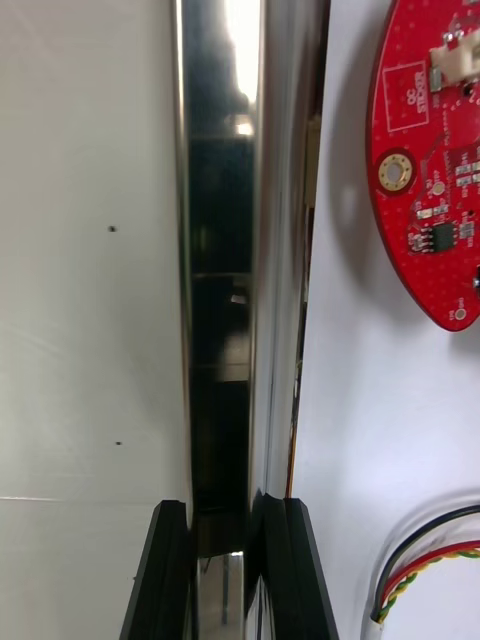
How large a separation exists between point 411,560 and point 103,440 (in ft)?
0.365

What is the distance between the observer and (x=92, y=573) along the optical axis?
0.141 metres

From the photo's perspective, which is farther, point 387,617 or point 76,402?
point 387,617

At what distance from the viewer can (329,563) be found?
0.135 metres

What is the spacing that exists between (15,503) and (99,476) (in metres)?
0.033

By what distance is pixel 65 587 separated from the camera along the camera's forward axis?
145mm

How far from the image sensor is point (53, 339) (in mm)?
110

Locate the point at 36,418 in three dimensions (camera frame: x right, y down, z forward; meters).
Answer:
(-0.060, 0.030, 0.120)

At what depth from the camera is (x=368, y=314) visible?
0.101 meters

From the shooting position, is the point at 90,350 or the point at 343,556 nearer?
the point at 90,350

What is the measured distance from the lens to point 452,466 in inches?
4.61

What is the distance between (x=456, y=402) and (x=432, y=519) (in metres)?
0.044

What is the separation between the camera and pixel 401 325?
10.2 cm

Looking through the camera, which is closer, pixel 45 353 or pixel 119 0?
pixel 119 0

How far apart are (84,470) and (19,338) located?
0.047 meters

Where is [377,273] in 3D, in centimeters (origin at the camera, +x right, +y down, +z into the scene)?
(3.7, -1.2, 9.9)

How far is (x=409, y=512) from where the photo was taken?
0.124 meters
